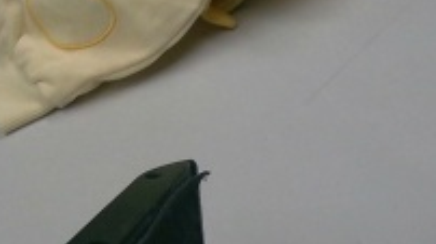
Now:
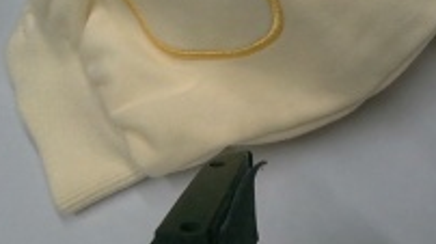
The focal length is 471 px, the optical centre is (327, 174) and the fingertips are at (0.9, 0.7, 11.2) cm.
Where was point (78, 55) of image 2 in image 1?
[13, 60]
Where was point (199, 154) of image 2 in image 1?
[78, 85]
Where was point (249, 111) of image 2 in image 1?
[103, 62]
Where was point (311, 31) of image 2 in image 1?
[128, 15]
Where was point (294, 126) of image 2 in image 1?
[128, 66]
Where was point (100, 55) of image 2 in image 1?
[25, 51]
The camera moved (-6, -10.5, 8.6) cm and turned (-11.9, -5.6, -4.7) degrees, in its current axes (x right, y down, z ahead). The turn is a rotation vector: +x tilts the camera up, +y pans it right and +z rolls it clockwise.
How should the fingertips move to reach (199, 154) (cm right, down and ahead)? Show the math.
Match in image 1: (78, 85)
Lens distortion: small
Corrected for the turn = (78, 85) rotated by (11.9, 5.6, 4.7) degrees = (132, -35)
Shift in y = -35 - 154 = -189 px
Pixels from centre = -35 - 174 = -209 px
Depth = (focal length · move down - pixels from centre · move ahead) / shift = (471 · (-10.5) - (-209) · 8.6) / (-189) = (-4945.5 - (-1797.4)) / (-189) = -3148.1 / (-189) = 16.7 cm
Right of the camera = (x - centre x) · depth / focal length = (199 - 327) · 16.7 / 471 = -4.5 cm
Down from the camera = (y - centre y) · depth / focal length = (154 - 174) · 16.7 / 471 = -0.7 cm
Offset = (right, down, depth) - fingertips = (-4.5, -0.7, 16.7) - (0.9, 0.7, 11.2) = (-5.4, -1.4, 5.5) cm
If I closed now, would that point be between the fingertips? no
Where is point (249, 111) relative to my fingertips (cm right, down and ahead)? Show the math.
Match in image 1: (103, 62)
Lens distortion: small
Corrected for the turn = (103, 62) rotated by (11.9, 5.6, 4.7) degrees = (157, -59)
Shift in y = -59 - 111 = -170 px
Pixels from centre = -59 - 174 = -233 px
Depth = (focal length · move down - pixels from centre · move ahead) / shift = (471 · (-10.5) - (-233) · 8.6) / (-170) = (-4945.5 - (-2003.8)) / (-170) = -2941.7 / (-170) = 17.3 cm
Right of the camera = (x - centre x) · depth / focal length = (249 - 327) · 17.3 / 471 = -2.9 cm
Down from the camera = (y - centre y) · depth / focal length = (111 - 174) · 17.3 / 471 = -2.3 cm
Offset = (right, down, depth) - fingertips = (-2.9, -2.3, 17.3) - (0.9, 0.7, 11.2) = (-3.8, -3.0, 6.1) cm
If I closed now, would that point be between the fingertips? no
